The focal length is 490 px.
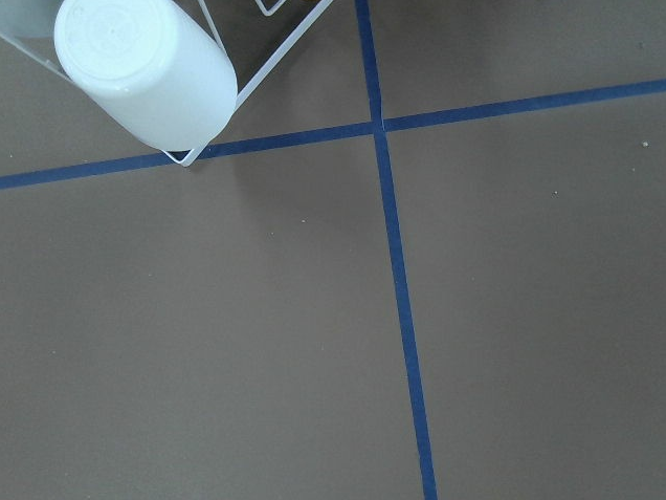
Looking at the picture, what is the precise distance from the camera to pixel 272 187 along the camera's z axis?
378 millimetres

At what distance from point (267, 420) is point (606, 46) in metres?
0.386

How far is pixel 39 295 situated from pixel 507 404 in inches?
14.75

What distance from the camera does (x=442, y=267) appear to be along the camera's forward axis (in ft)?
1.223

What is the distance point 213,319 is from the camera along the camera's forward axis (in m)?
0.380

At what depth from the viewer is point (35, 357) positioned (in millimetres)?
385

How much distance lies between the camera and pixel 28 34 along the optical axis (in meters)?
0.282

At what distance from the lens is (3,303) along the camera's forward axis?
1.268 feet

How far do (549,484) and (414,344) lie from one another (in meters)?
0.147

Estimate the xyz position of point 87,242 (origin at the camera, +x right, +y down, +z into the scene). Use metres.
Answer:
(-0.194, -0.006, 0.384)

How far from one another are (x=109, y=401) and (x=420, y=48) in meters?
0.366

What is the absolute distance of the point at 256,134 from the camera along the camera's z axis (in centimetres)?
37.9

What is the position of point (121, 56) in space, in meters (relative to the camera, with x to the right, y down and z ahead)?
(-0.094, -0.086, 0.216)

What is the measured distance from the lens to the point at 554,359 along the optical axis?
369mm

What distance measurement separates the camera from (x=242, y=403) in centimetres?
37.8

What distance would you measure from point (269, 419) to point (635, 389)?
0.279m

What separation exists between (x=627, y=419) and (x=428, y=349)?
0.159m

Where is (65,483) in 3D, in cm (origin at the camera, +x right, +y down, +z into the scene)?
(-21.2, 18.5, 38.3)
